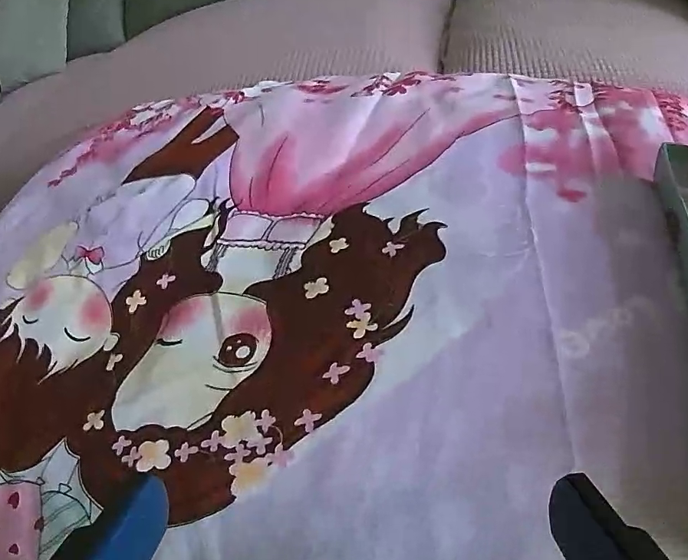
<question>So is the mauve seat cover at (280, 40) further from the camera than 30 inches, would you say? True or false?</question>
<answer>False.</answer>
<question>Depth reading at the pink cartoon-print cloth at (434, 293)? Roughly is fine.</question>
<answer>I'd say 8 inches.</answer>
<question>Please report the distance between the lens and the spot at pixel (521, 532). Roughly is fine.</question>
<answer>Maybe 5 inches.</answer>
